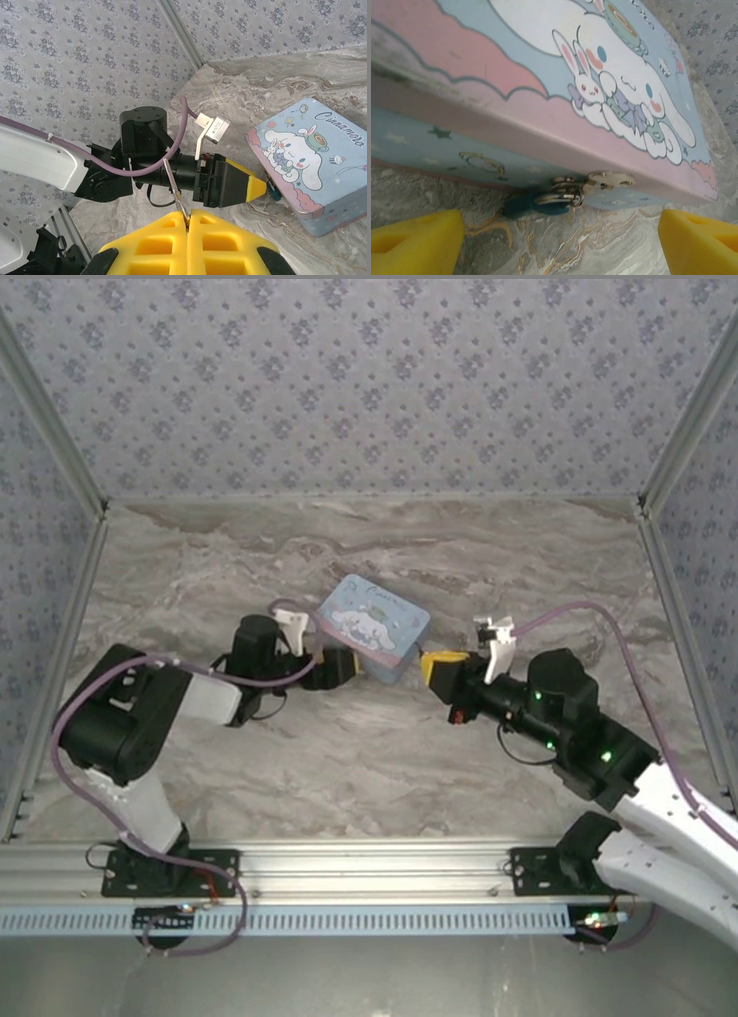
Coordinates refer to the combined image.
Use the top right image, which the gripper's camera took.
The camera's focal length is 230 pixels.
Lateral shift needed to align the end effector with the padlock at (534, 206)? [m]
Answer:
left: 0.012 metres
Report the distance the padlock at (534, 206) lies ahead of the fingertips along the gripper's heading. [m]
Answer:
0.011 metres
